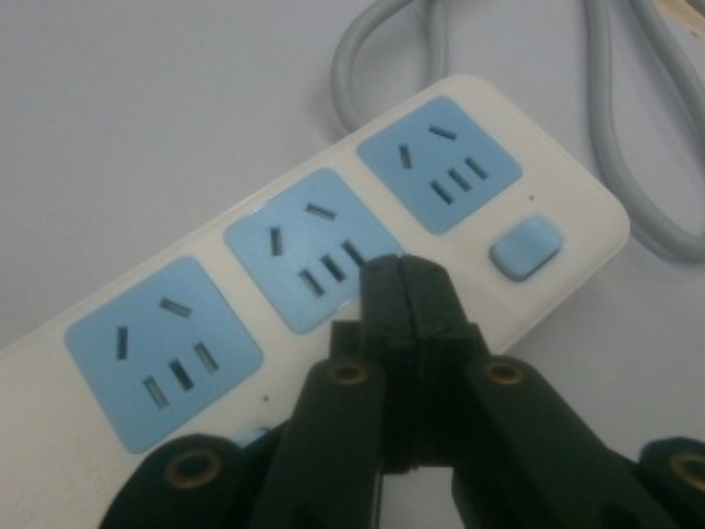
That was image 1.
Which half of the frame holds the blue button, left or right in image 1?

Right

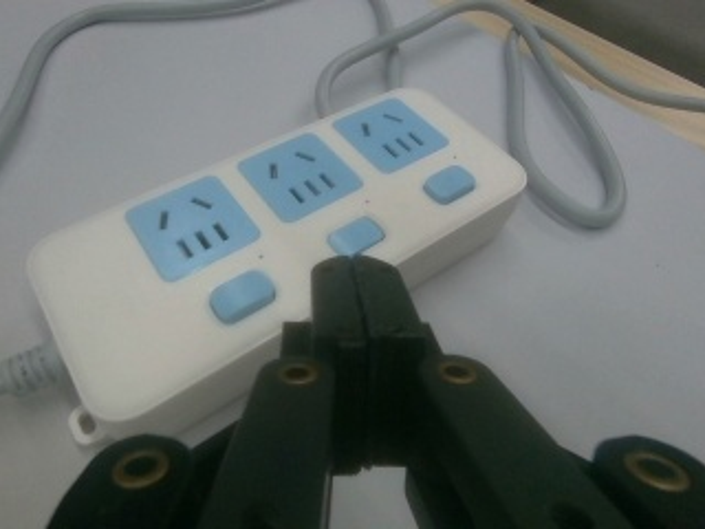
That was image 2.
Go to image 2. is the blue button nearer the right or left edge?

Left

